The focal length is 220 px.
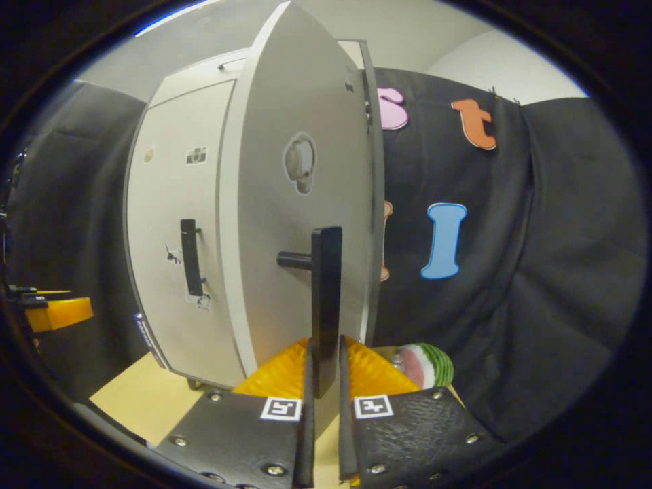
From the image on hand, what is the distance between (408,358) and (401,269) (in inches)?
7.88

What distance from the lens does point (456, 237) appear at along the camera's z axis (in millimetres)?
362

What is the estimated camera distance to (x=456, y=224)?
356mm

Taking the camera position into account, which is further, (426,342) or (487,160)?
(426,342)

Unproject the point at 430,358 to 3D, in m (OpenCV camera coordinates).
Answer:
(0.185, 0.225, 0.293)

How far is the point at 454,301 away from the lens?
393mm

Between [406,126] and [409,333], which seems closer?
[406,126]

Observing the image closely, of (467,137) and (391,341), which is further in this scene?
(391,341)

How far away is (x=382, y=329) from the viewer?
1.410 ft

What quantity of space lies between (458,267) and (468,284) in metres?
0.059

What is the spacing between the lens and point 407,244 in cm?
37.8

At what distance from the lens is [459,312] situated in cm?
39.8

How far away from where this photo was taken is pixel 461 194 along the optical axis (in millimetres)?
342

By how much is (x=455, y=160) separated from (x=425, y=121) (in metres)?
0.103

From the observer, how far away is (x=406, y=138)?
0.329 metres

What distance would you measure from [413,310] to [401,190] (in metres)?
0.278

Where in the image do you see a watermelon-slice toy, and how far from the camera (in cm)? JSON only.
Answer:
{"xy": [425, 365], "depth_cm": 28.2}

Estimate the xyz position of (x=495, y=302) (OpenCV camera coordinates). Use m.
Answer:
(0.406, 0.153, 0.378)
